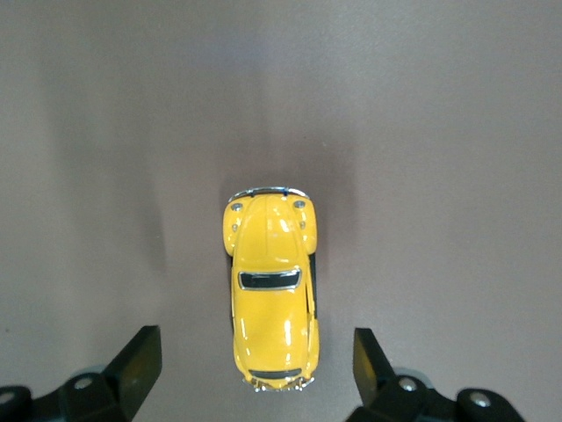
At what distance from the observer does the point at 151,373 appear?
13.9cm

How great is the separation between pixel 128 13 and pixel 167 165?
0.259ft

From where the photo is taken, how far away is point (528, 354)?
0.655 feet

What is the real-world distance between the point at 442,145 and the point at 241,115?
10.8 centimetres

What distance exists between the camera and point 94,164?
7.27 inches

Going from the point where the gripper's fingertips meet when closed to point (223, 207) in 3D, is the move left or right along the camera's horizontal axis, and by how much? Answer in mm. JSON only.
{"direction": "left", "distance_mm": 22}

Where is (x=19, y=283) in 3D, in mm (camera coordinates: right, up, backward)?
(-153, -41, -196)

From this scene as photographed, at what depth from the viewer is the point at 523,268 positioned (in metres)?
0.19

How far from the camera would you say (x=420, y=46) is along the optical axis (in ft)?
0.57

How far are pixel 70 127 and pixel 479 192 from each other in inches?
8.83

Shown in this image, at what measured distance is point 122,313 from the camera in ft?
0.65

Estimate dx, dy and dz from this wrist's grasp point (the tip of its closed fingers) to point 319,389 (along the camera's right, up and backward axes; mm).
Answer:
(33, -48, -41)

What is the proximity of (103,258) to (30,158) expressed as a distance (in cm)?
6.7

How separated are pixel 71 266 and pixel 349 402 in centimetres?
18.3

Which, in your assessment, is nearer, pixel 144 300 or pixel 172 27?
pixel 172 27

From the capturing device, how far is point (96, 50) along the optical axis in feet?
0.57

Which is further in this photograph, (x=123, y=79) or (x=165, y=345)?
(x=165, y=345)

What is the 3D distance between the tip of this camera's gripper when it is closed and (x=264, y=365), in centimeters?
1.3

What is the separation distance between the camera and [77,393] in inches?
3.97

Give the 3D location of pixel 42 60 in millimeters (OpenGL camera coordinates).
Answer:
(-126, 80, -176)

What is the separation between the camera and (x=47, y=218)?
0.622 feet

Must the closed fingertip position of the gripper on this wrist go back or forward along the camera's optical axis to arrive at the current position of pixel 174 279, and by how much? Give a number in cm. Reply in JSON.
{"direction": "forward", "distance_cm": 3.1}

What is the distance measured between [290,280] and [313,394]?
0.10 m

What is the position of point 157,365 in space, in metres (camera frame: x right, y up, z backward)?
(-0.054, -0.066, -0.146)
